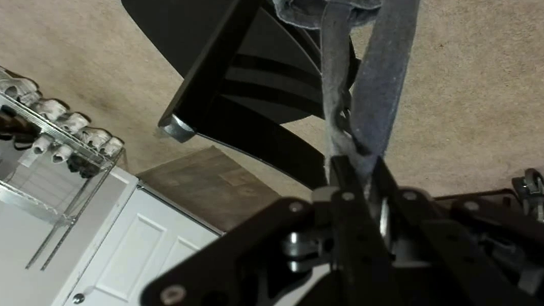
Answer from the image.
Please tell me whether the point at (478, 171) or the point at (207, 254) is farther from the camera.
the point at (478, 171)
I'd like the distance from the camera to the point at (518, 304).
approx. 0.07 metres
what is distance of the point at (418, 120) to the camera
approx. 1.46 metres
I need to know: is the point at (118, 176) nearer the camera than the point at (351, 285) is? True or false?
false
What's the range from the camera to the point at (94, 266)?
approx. 2.77 metres
